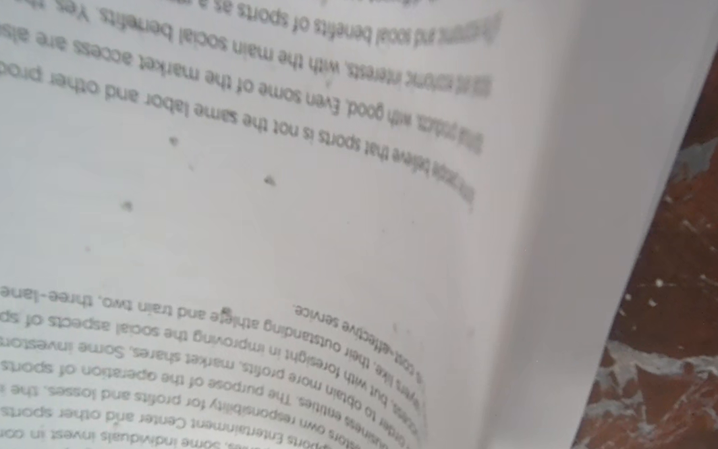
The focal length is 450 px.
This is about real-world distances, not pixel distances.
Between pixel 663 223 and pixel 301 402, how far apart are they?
0.10 m

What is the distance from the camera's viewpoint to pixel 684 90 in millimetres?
105

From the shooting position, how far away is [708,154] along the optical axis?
0.359 ft

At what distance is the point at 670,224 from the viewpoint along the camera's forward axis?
0.11m

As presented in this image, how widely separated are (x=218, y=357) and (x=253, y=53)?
64mm

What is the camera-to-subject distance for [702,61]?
0.10 metres

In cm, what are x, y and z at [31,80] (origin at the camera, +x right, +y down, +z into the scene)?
(-6.3, -2.5, 10.2)

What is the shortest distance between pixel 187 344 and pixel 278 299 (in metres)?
0.02

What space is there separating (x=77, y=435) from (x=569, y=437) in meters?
0.13

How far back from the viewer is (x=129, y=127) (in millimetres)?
103

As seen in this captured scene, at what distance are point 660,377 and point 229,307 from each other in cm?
11.9

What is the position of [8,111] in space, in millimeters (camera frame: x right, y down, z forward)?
(-68, -20, 103)

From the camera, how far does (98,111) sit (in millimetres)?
103

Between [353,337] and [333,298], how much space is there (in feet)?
0.03

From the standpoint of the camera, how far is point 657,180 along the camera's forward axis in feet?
0.36

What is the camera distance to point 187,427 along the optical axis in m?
0.11

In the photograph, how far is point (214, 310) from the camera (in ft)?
0.36

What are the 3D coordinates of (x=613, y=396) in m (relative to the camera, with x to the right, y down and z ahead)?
(0.074, 0.046, 0.119)
